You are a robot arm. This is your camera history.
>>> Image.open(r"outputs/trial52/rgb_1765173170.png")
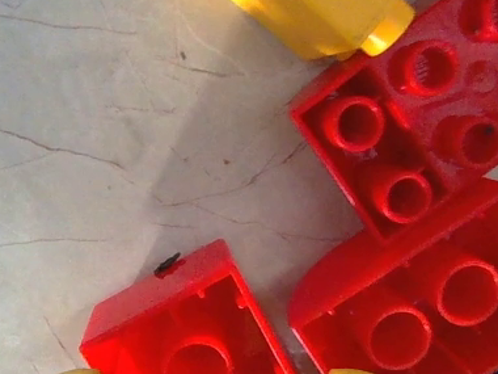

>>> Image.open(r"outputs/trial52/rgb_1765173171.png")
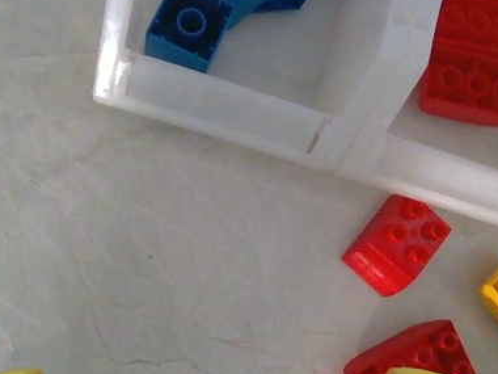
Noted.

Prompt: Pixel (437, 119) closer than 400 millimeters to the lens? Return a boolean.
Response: true

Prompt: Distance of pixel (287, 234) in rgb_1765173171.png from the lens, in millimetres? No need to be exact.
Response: about 275 millimeters

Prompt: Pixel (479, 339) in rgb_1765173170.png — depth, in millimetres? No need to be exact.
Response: about 103 millimeters

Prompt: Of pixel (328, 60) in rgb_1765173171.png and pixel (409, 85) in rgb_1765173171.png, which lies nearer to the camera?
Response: pixel (409, 85) in rgb_1765173171.png

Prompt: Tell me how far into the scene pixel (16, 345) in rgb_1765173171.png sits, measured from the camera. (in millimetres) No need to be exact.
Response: about 236 millimeters

